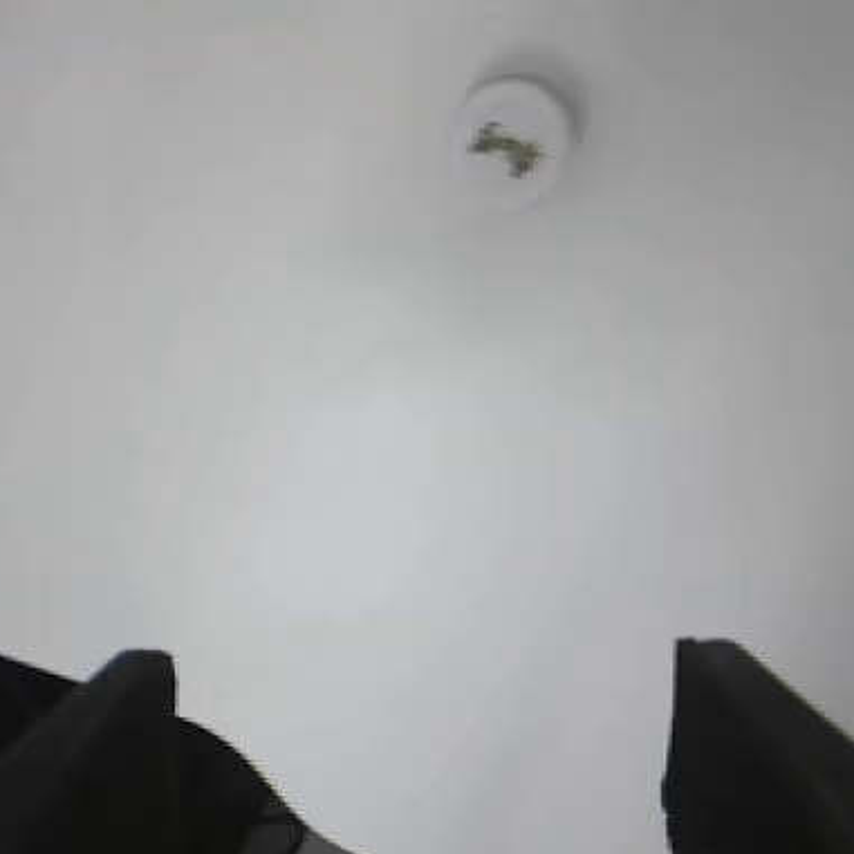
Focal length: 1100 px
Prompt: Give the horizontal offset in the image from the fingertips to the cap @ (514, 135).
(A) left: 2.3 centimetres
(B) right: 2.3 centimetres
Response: B

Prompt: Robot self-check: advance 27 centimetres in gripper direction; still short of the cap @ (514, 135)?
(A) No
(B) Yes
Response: A

